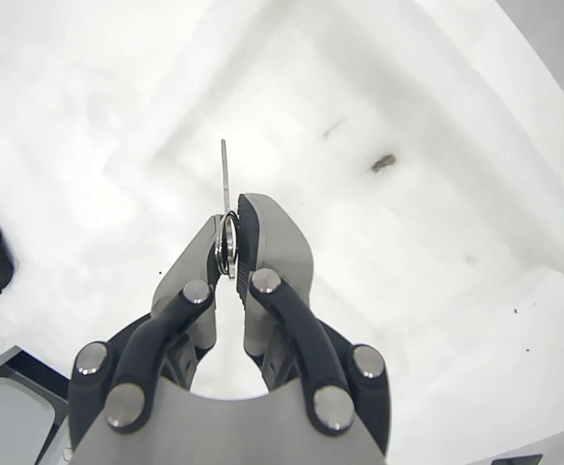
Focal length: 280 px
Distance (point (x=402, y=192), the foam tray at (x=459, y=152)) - 3.8 cm
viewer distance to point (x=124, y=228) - 22.6 cm
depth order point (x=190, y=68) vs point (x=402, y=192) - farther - point (x=402, y=192)
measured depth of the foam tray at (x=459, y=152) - 17.1 cm
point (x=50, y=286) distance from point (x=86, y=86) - 23.2 cm
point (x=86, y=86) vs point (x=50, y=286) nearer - point (x=86, y=86)
